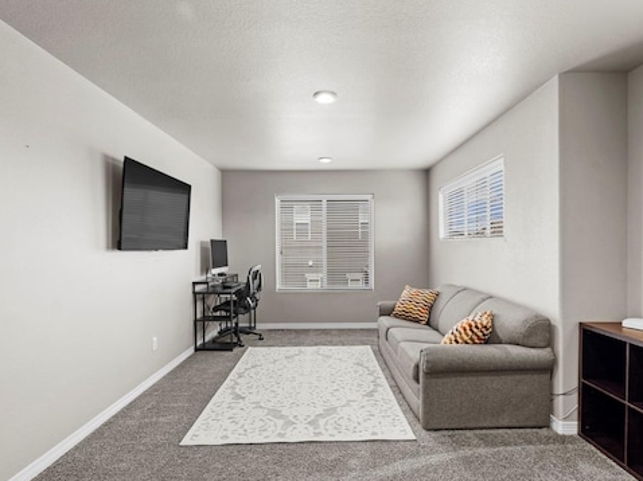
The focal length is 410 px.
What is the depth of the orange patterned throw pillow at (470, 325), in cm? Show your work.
Edges: (443, 336), (490, 336)
Actual span ≈ 36.0 cm
Apparent span = 490 - 443 = 47 px
Depth = focal length × actual span / apparent span = 410 × 36.0 / 47 = 314.0 cm
